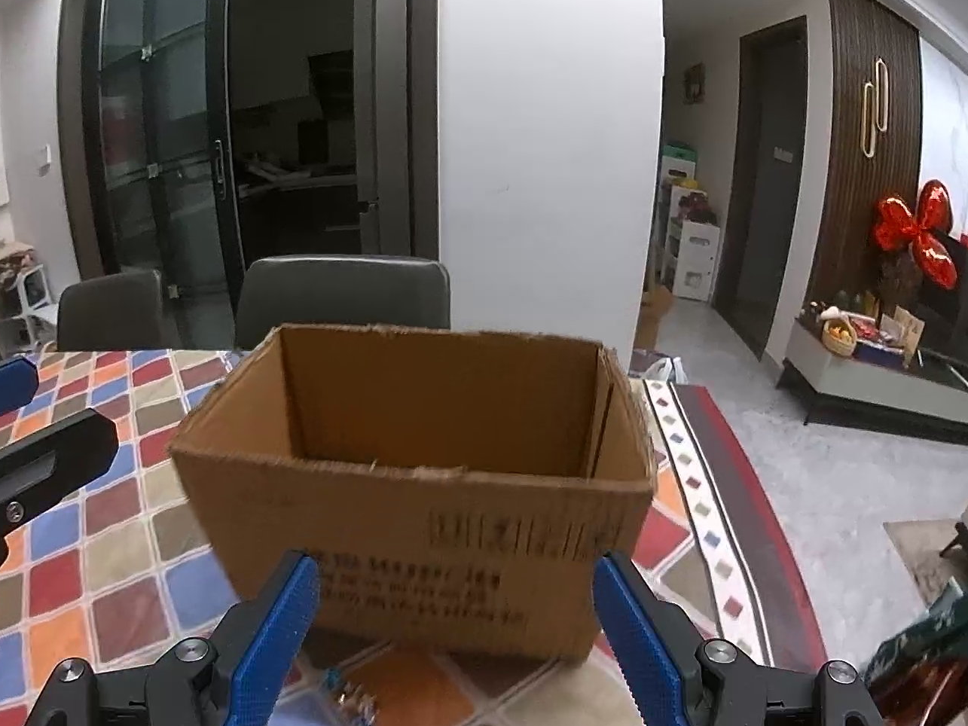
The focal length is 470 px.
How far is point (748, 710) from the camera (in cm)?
5.4
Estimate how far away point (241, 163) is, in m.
2.858
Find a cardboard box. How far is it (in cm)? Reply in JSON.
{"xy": [455, 480], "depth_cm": 18.1}
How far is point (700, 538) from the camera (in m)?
0.341
